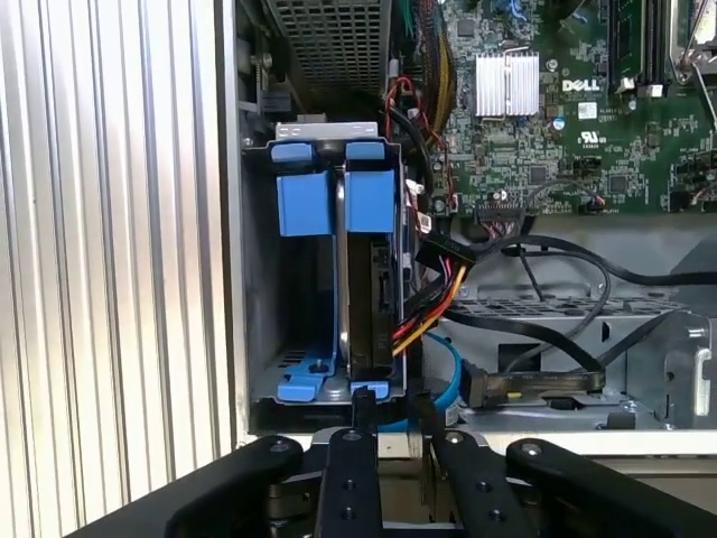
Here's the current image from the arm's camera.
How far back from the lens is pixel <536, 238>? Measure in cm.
32 cm
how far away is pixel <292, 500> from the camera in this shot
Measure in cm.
9 cm
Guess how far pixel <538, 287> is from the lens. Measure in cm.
32 cm
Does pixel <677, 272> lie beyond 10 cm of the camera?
yes
